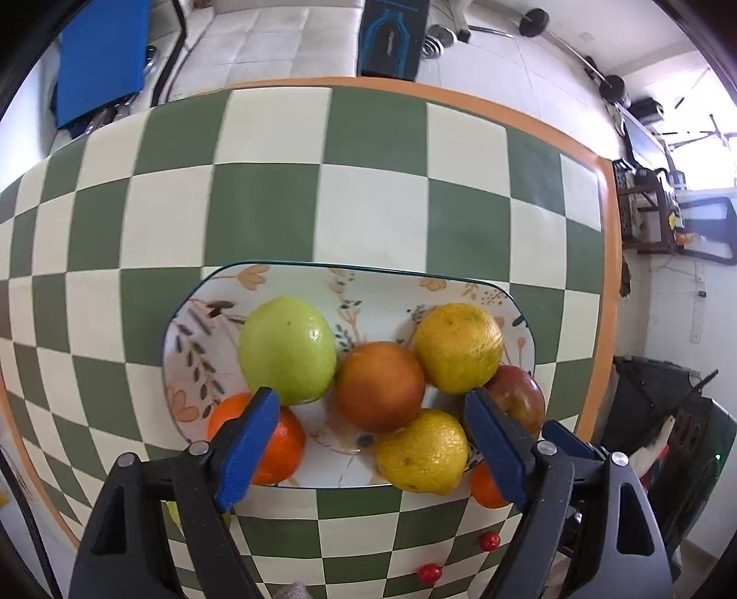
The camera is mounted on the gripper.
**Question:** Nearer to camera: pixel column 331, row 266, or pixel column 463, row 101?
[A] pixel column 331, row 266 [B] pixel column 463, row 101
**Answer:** A

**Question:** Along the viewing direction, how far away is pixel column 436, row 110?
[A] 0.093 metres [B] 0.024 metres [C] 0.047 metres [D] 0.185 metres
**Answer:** D

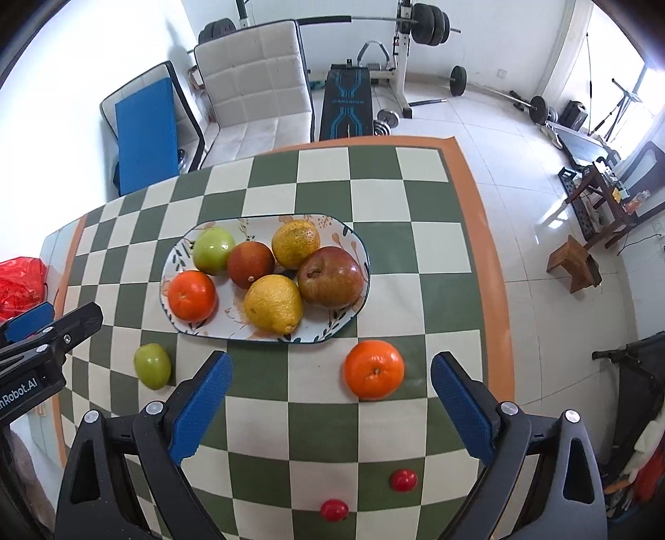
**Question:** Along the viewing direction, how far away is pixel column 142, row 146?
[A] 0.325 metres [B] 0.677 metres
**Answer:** B

